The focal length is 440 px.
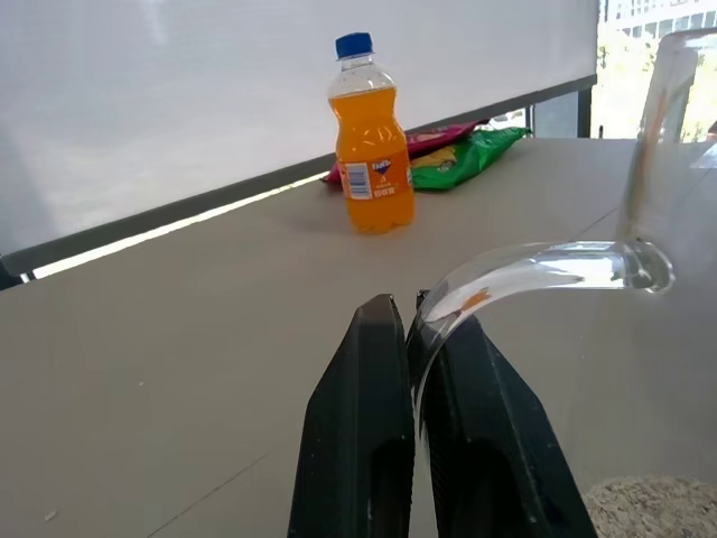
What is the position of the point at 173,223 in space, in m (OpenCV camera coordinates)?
(-0.292, -0.075, 0.684)

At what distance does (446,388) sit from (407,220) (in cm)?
35.4

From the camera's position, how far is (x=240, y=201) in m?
0.748

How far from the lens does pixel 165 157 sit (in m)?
0.658

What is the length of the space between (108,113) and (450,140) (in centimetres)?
46.8

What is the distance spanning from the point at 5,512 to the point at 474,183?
462mm

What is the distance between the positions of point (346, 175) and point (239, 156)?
1.287ft

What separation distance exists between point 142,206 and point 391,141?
0.440 meters

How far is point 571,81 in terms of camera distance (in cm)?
126.1

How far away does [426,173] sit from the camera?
1.665 ft

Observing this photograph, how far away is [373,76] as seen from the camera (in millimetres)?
372

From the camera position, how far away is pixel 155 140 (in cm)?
64.3

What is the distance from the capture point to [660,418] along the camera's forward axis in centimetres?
15.2

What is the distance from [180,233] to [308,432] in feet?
1.617

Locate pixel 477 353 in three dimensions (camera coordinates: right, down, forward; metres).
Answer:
(0.019, 0.013, 0.070)

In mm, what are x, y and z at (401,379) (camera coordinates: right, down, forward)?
(6, 16, 65)

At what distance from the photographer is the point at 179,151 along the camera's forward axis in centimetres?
66.9

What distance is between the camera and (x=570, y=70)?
50.35 inches
